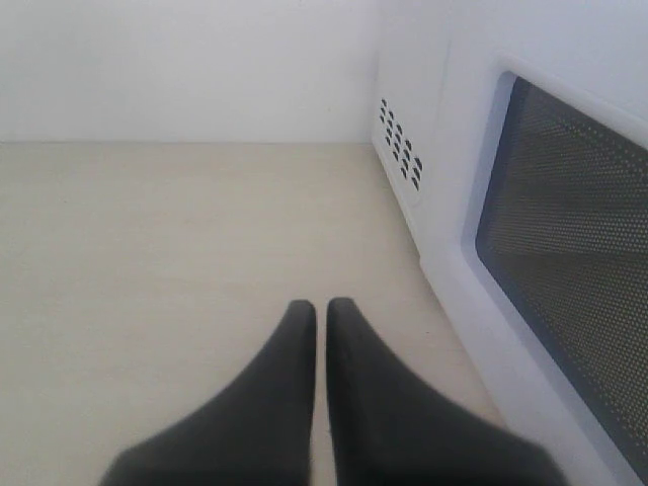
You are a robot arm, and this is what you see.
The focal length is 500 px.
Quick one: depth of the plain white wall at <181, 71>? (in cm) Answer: About 60.3 cm.
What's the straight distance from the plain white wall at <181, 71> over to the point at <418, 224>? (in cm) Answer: About 35.6 cm.
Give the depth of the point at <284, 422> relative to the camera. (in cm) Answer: About 6.5 cm.
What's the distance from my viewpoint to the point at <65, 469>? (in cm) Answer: About 27.7 cm.
